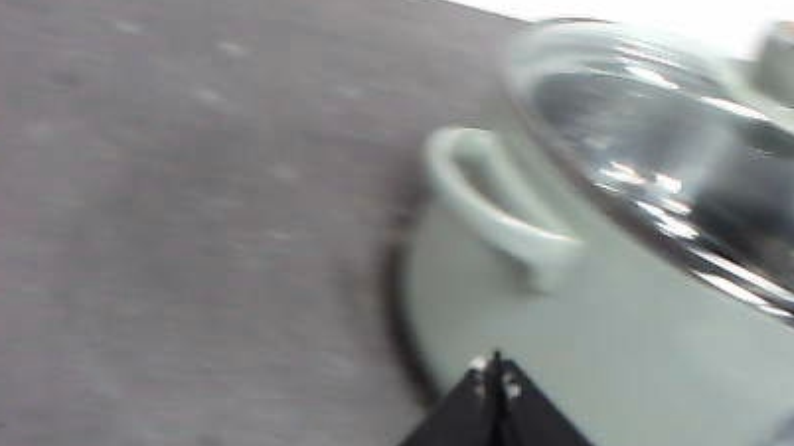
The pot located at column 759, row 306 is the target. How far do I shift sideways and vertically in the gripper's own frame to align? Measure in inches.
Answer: right by 3.3 and down by 2.2
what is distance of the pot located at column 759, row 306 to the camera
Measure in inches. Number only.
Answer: 11.2
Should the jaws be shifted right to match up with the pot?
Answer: yes
